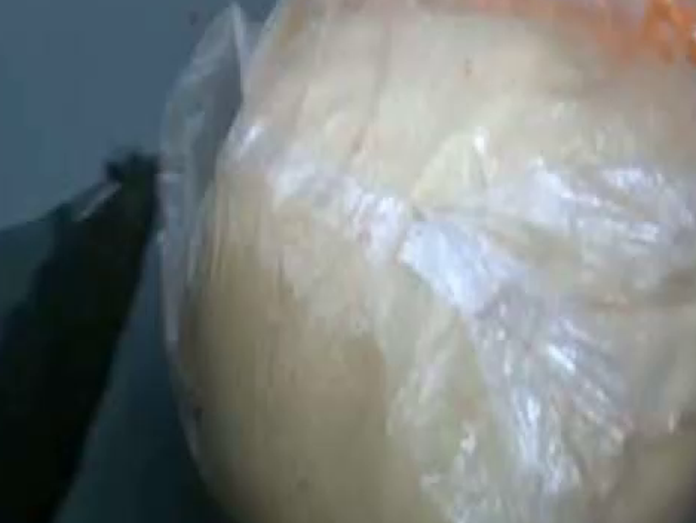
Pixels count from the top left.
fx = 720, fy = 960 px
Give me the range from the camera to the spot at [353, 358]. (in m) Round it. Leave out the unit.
0.09
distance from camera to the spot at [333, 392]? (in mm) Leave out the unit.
89
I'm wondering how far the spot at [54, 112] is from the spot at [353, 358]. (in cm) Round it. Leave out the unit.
8
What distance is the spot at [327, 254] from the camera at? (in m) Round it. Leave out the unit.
0.09
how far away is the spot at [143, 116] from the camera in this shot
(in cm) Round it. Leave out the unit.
13
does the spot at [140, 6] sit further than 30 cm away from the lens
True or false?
False
